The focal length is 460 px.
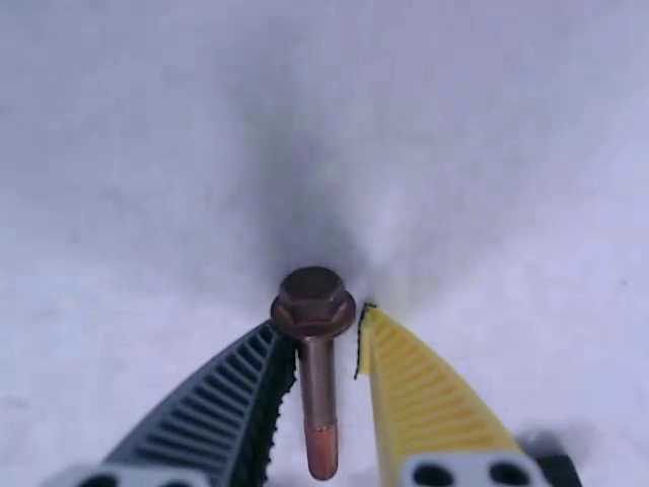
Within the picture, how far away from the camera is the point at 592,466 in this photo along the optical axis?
0.146m

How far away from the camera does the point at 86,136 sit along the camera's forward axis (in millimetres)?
111

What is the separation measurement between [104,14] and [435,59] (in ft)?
0.236

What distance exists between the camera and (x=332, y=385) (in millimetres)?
124

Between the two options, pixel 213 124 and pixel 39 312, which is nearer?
pixel 213 124

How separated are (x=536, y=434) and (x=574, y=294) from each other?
0.049 meters

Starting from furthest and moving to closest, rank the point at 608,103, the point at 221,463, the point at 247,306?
the point at 247,306 → the point at 608,103 → the point at 221,463

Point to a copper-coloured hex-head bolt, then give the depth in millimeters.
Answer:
[316, 376], 120 millimeters

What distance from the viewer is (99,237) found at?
0.122m

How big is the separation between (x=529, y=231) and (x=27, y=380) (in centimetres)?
15.7

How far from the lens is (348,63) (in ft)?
0.328

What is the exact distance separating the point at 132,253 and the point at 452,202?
8.5 cm

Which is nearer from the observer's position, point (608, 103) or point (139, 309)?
point (608, 103)

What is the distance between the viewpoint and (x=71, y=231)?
0.122 metres

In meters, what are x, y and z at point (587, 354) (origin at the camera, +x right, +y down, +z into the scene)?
(0.072, 0.030, 0.126)

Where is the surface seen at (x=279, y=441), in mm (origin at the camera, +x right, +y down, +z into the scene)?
(-15, 64, 152)

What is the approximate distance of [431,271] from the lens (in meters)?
0.120

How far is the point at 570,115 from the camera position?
3.99 inches
